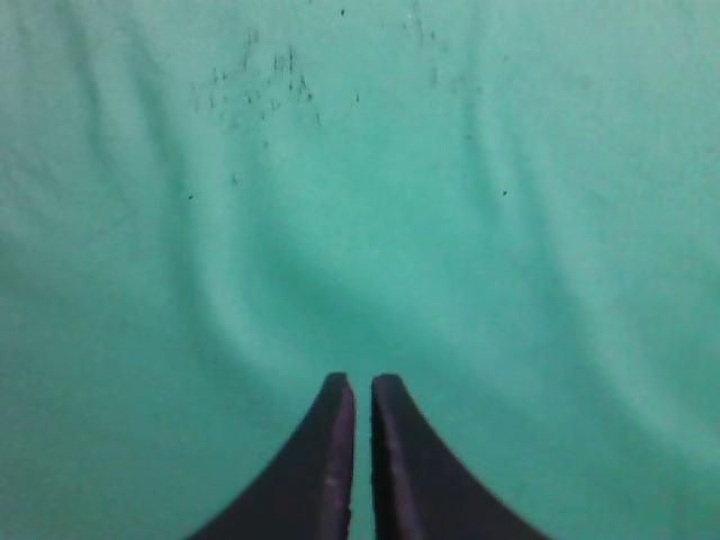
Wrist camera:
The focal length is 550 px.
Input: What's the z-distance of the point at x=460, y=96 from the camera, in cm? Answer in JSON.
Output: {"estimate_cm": 24.9}
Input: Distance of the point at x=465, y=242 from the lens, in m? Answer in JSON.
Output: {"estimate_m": 0.236}
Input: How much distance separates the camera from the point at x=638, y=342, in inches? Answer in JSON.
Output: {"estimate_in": 8.9}
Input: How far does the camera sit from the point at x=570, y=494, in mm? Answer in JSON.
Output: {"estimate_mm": 216}
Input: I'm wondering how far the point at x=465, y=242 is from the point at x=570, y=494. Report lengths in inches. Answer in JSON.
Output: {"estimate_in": 4.2}
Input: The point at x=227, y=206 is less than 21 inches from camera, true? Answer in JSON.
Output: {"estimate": true}
